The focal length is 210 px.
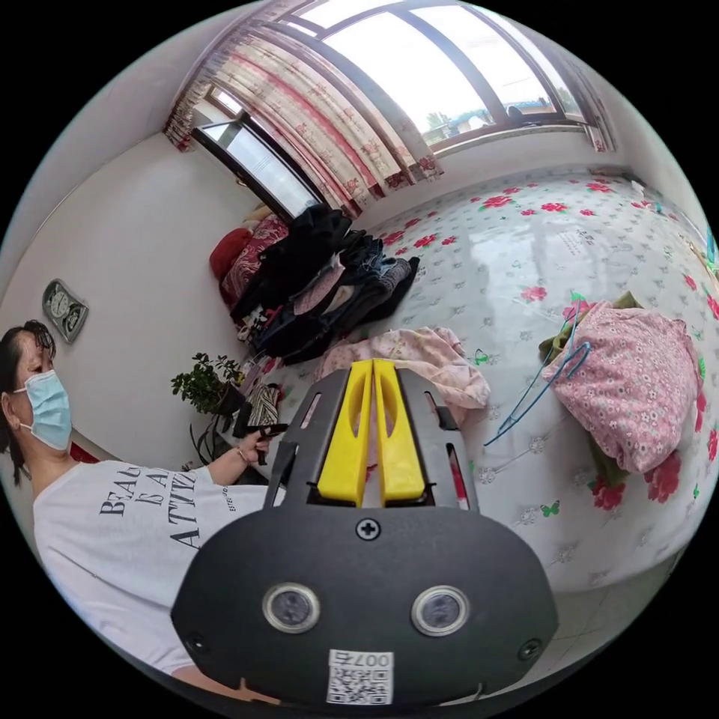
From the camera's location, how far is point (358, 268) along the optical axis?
665mm

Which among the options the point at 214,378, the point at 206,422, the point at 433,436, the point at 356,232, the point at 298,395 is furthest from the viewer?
the point at 206,422

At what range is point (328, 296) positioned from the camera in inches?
30.18

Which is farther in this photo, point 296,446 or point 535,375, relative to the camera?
point 535,375

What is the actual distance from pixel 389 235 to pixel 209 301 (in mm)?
1504

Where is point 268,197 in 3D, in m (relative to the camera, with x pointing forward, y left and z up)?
(1.251, 0.719, 1.331)

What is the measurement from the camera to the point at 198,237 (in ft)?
4.193

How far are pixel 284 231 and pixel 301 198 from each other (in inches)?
19.64

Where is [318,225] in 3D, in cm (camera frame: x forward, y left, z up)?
(54.9, 12.4, 42.5)

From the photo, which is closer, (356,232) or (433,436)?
(433,436)

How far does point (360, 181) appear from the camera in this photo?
124.0 centimetres

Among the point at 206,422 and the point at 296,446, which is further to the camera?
the point at 206,422

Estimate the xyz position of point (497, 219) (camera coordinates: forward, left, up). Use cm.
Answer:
(75.6, -68.6, 72.3)

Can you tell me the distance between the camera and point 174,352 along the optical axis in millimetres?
1206

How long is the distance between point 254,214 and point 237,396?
1.540 meters

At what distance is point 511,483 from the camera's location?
0.295m

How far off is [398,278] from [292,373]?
680 millimetres

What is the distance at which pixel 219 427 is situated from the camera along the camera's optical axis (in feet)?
4.242

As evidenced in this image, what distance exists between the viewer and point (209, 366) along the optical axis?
1.126 meters

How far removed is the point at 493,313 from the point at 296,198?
1.913 m

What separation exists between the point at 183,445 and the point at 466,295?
190.3 centimetres

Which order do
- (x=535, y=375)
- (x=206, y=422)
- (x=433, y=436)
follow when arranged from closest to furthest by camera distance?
(x=433, y=436) → (x=535, y=375) → (x=206, y=422)

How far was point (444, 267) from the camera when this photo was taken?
2.594 feet
